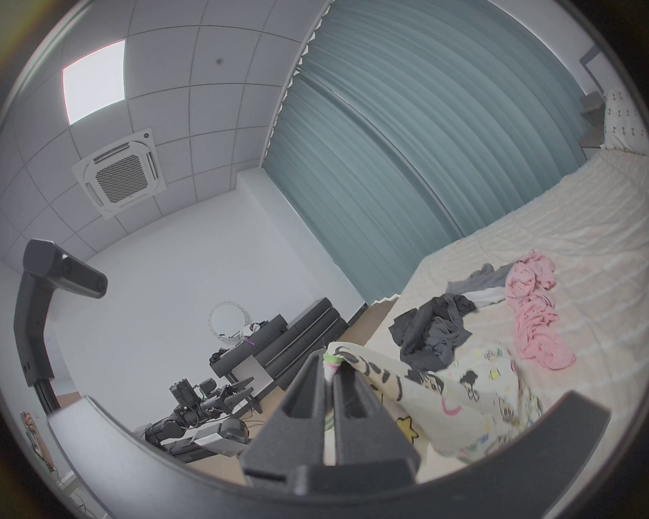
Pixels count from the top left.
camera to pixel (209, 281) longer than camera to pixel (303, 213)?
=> no
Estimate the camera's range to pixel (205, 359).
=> 1.71 metres
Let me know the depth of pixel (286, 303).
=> 2.44 metres
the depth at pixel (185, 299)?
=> 1.86 metres
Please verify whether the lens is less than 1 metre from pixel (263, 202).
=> no
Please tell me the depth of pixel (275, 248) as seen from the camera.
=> 2.68 metres
